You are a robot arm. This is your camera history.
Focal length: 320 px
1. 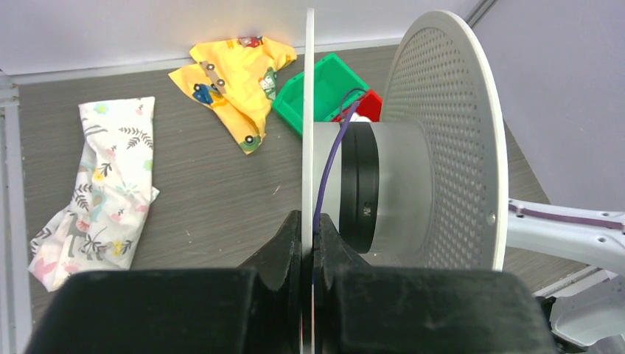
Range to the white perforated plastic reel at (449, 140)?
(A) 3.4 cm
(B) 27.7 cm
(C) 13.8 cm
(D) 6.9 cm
C
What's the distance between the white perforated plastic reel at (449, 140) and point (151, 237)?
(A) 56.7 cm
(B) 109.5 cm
A
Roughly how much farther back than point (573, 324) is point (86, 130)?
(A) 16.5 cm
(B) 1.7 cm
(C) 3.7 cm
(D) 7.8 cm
D
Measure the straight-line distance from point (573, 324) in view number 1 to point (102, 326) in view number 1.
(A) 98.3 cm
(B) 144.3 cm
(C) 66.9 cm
C
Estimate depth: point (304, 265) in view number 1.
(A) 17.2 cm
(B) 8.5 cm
B
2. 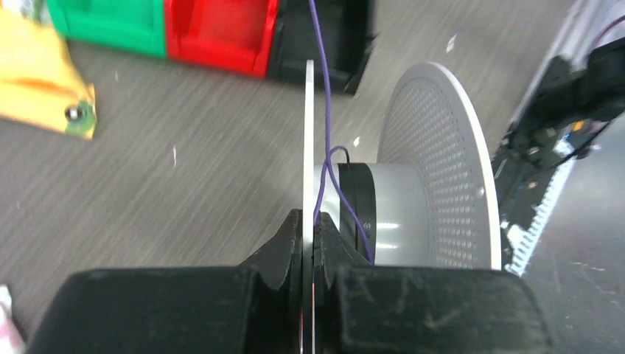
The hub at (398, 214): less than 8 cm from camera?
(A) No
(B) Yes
A
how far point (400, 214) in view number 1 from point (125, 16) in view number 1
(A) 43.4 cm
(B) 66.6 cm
B
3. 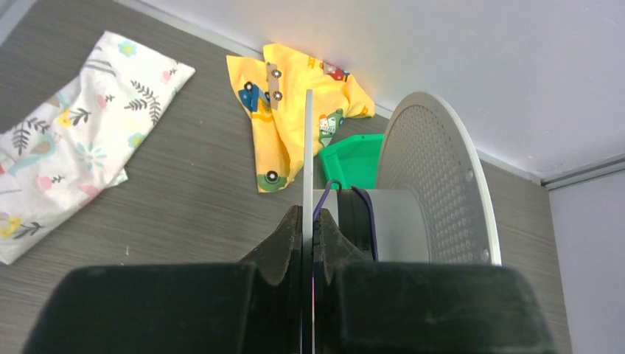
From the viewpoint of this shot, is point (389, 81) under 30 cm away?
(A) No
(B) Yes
A
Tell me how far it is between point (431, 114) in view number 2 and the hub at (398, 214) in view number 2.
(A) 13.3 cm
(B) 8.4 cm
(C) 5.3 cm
C
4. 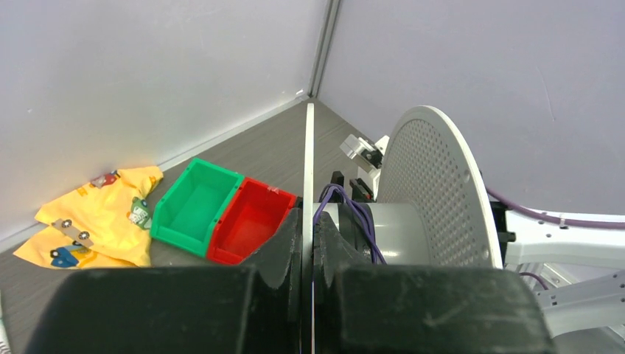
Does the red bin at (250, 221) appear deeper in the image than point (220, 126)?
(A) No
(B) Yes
A
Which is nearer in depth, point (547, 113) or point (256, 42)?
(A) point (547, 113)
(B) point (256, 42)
A
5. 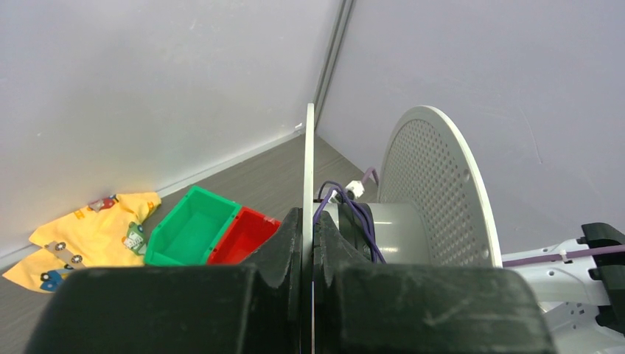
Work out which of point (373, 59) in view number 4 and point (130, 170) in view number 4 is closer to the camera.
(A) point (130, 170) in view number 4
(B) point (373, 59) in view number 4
A
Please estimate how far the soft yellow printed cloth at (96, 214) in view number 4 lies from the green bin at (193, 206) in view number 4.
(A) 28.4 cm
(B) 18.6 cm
B
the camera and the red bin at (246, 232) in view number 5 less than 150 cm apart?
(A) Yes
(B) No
A
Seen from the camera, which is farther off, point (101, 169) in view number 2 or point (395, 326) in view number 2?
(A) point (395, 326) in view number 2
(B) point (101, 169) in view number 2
B
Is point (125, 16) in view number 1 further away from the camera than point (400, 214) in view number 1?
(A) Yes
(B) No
A
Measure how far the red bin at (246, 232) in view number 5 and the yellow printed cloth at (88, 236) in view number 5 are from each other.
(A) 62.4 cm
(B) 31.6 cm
B
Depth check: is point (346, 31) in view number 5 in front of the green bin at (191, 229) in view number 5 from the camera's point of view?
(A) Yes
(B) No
B
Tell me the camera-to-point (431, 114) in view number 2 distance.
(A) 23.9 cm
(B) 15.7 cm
B
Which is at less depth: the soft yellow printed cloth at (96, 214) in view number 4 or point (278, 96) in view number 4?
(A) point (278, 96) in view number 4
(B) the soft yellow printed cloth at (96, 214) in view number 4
B
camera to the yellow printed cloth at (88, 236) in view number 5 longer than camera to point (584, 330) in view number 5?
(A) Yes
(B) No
A
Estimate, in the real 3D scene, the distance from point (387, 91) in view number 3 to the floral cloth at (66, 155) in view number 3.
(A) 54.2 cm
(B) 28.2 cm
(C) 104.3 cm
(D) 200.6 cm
A
